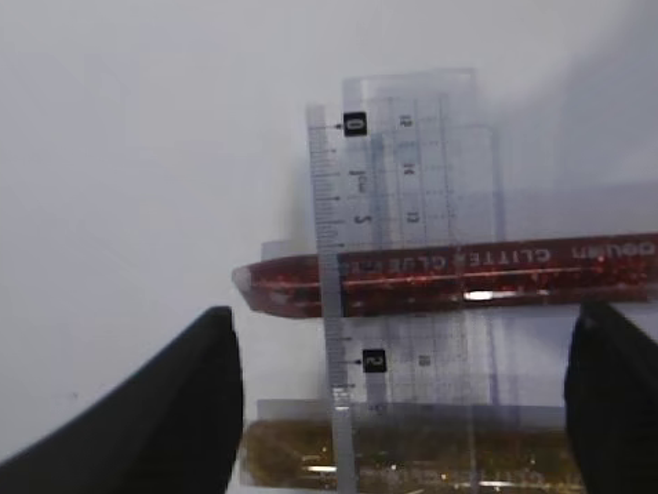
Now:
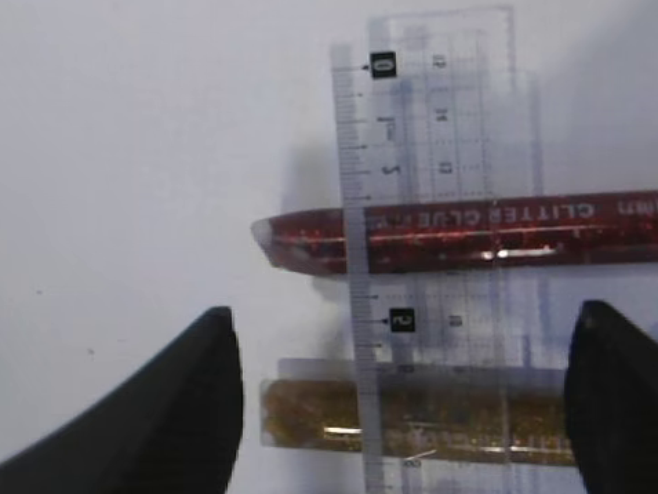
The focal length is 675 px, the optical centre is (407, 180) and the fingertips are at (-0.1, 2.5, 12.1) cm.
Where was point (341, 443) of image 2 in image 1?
[317, 481]
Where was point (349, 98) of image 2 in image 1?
[324, 154]
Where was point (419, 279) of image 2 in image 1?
[389, 322]
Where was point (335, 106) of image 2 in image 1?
[311, 161]
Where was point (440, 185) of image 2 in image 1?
[408, 233]
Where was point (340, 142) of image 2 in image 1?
[315, 194]
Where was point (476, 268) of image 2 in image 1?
[443, 310]
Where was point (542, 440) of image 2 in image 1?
[508, 475]
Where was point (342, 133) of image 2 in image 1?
[317, 185]
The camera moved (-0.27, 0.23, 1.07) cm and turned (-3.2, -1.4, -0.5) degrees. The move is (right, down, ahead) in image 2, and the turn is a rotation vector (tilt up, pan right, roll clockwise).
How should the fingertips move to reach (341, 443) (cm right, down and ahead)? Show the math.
Match in image 1: (317, 481)
Lens distortion: small
Without the rotation = (317, 481) rotated by (3.2, 1.4, 0.5) degrees = (333, 435)
Disparity in x = 333 - 341 = -8 px, too small to triangulate
Depth by eye ~ 14.6 cm
Right of the camera = (x - centre x) * depth / focal length = (341 - 407) * 14.6 / 675 = -1.4 cm
Down from the camera = (y - centre y) * depth / focal length = (443 - 180) * 14.6 / 675 = 5.7 cm
Offset = (right, down, depth) - fingertips = (-1.4, 5.7, 14.6) - (-0.1, 2.5, 12.1) = (-1.3, 3.2, 2.5) cm
Between the fingers? no
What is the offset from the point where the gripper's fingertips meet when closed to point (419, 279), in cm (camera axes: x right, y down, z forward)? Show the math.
Match in image 1: (389, 322)
Lens distortion: small
Without the rotation = (389, 322) rotated by (3.2, 1.4, 0.5) degrees = (405, 283)
Disparity in x = 405 - 419 = -14 px
Pixels from centre = 405 - 407 = -2 px
Depth = (focal length * move right - pixels from centre * move ahead) / disparity = (675 * (-0.27) - (-2) * 1.07) / (-14) = (-182.25 - (-2.14)) / (-14) = -180.11 / (-14) = 12.9 cm
Right of the camera = (x - centre x) * depth / focal length = (419 - 407) * 12.9 / 675 = 0.2 cm
Down from the camera = (y - centre y) * depth / focal length = (279 - 180) * 12.9 / 675 = 1.9 cm
Offset = (right, down, depth) - fingertips = (0.2, 1.9, 12.9) - (-0.1, 2.5, 12.1) = (0.3, -0.6, 0.8) cm
Between the fingers? maybe
